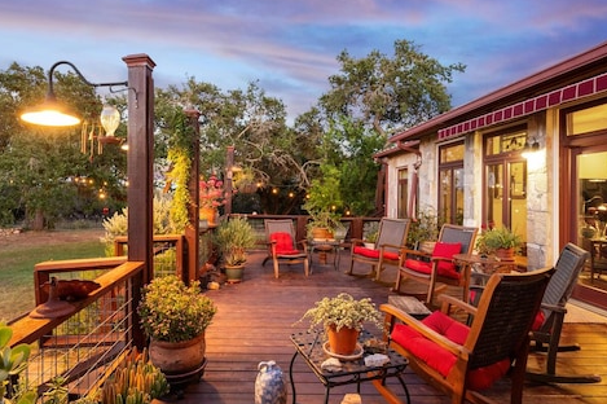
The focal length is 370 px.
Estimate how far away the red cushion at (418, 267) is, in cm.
494.1
